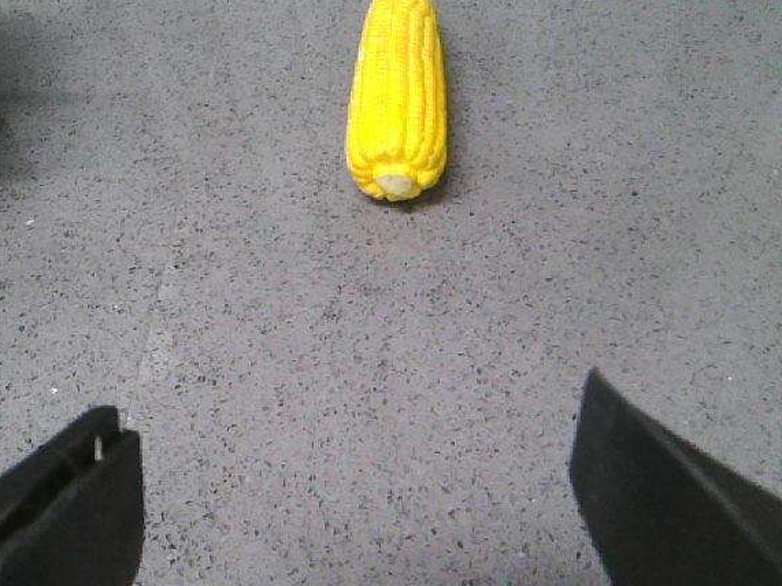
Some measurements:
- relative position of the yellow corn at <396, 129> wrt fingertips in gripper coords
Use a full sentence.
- The end effector reaches the yellow corn at <396, 129> with its fingertips after moving 2.3 centimeters to the right, 1.8 centimeters up and 22.7 centimeters forward.
